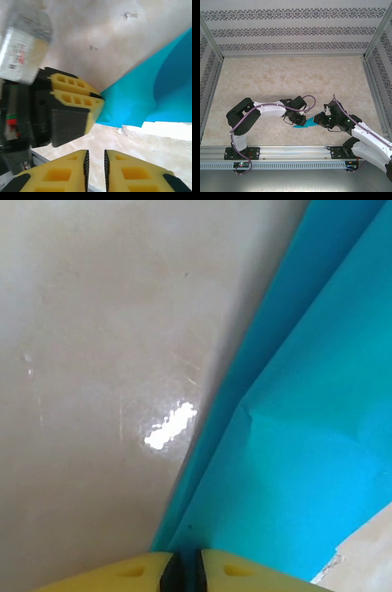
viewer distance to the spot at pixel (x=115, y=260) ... 7.4 cm
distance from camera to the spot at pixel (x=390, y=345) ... 9.3 cm
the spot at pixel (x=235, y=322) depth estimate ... 8.7 cm
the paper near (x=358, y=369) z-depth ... 9.2 cm
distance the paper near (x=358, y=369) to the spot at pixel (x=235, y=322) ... 2.9 cm
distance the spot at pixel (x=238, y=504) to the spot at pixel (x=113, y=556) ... 2.8 cm
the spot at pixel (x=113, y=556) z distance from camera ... 8.4 cm
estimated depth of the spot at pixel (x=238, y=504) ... 9.0 cm
